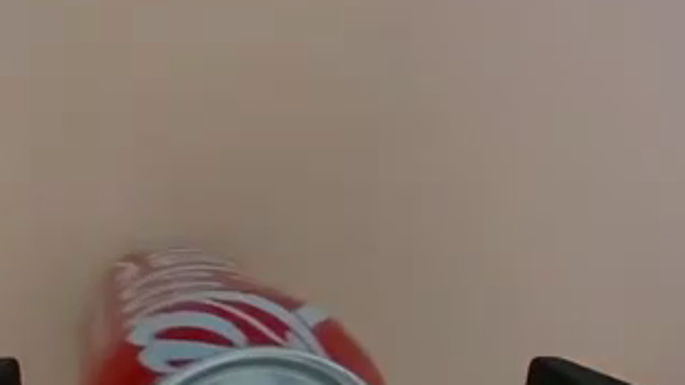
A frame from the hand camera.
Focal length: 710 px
Question: Tell me which of the spot at pixel column 666, row 14 and the spot at pixel column 156, row 152 sits nearer to the lens.
Answer: The spot at pixel column 156, row 152.

Question: Tell me which of the spot at pixel column 609, row 127 and the spot at pixel column 353, row 224 sits nearer to the lens.
Answer: The spot at pixel column 353, row 224.

Question: Tell me which of the spot at pixel column 180, row 127 and the spot at pixel column 486, row 97 sits nearer to the lens.
Answer: The spot at pixel column 180, row 127.

